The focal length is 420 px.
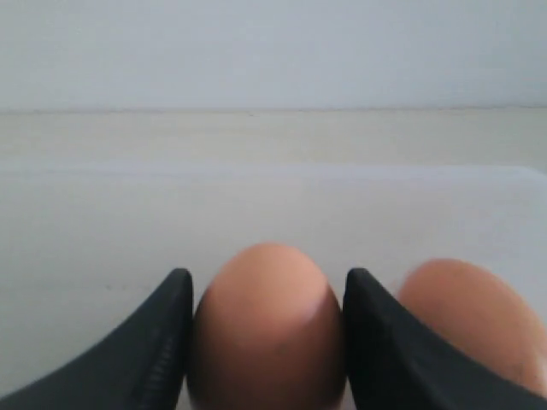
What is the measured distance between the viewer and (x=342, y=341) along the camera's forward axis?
0.359ft

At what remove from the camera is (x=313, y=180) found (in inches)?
8.98

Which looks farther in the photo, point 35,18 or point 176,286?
point 35,18

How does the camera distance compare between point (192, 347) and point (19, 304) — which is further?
point (19, 304)

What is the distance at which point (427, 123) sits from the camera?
272 mm

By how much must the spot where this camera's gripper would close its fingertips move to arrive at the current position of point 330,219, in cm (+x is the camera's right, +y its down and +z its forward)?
(2.9, -1.6, 8.8)

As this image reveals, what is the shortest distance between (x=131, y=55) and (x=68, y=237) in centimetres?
11.8

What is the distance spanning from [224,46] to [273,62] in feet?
0.110

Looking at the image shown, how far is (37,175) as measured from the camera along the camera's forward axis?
220 millimetres

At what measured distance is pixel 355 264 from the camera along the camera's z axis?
0.189 meters

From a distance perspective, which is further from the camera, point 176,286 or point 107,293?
point 107,293

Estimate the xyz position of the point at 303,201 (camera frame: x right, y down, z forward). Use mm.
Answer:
(16, 7, 217)

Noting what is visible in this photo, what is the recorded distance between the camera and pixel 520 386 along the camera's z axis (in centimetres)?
6.8

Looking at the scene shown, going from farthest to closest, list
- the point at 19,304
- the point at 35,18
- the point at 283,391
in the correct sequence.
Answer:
the point at 35,18 > the point at 19,304 > the point at 283,391

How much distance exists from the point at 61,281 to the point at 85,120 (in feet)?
0.388

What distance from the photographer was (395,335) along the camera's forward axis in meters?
0.084

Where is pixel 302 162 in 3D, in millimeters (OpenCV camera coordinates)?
(17, -14, 240)

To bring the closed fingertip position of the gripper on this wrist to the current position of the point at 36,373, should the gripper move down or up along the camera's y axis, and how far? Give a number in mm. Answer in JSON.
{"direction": "down", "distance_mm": 34}

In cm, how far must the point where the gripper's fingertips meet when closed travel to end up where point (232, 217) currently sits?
9.2

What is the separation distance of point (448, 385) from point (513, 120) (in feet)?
0.848

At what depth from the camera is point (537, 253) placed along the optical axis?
0.652 ft

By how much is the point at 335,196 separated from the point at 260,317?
4.88 inches

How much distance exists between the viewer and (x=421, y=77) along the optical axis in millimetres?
289

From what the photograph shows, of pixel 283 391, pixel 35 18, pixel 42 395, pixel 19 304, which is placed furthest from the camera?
pixel 35 18

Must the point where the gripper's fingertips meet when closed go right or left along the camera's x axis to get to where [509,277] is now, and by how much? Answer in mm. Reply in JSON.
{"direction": "right", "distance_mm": 106}

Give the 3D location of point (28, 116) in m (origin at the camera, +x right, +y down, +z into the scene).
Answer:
(-0.151, -0.044, 0.263)
